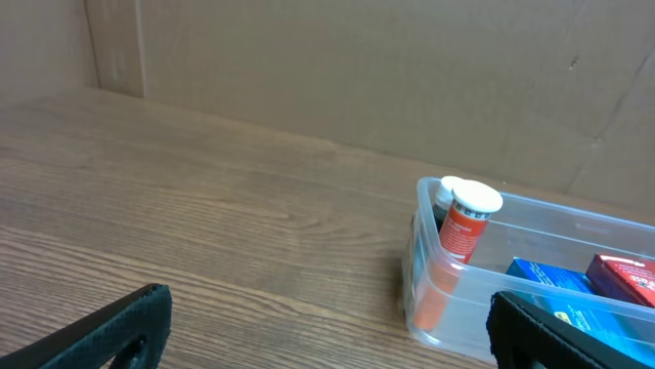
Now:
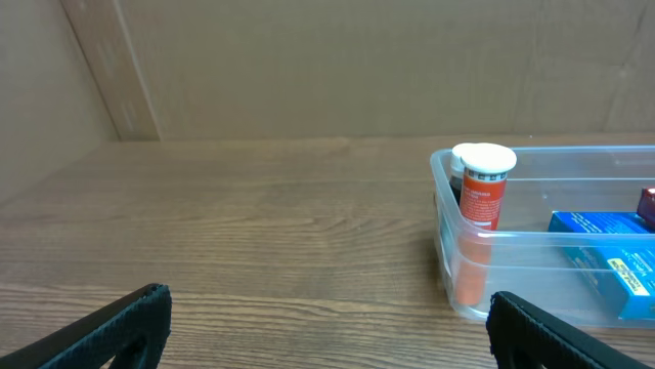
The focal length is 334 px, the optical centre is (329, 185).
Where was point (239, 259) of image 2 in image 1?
[207, 239]
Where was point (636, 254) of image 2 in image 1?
[579, 312]
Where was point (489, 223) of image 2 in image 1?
[463, 257]
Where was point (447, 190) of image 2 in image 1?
[430, 217]
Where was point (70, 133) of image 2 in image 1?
[46, 67]
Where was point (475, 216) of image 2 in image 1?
[452, 248]
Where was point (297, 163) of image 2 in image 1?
[281, 156]
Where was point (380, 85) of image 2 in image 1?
[378, 100]
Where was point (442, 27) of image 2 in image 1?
[449, 61]
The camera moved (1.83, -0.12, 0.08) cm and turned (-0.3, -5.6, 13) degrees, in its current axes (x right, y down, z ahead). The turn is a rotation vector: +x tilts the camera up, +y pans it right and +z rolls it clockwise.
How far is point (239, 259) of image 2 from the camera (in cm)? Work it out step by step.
In image 1: (207, 239)
Lens distortion: small
Corrected for the turn = (207, 239) rotated by (0.3, 5.6, -13) degrees = (257, 257)
Disparity in x = 257 − 239 = 18 px
Pixels from centre = 257 − 329 = -72 px
Depth = (focal length × move right − pixels from centre × move ahead) / disparity = (334 × 1.83 − (-72) × 0.08) / 18 = (611.22 − (-5.76)) / 18 = 616.98 / 18 = 34.3 cm
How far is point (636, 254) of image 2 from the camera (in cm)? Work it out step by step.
In image 1: (579, 312)
Lens distortion: small
Corrected for the turn = (579, 312) rotated by (0.3, 5.6, -13) degrees = (658, 253)
Disparity in x = 658 − 636 = 22 px
Pixels from centre = 658 − 329 = 329 px
Depth = (focal length × move right − pixels from centre × move ahead) / disparity = (334 × 1.83 − 329 × 0.08) / 22 = (611.22 − 26.32) / 22 = 584.9 / 22 = 26.6 cm
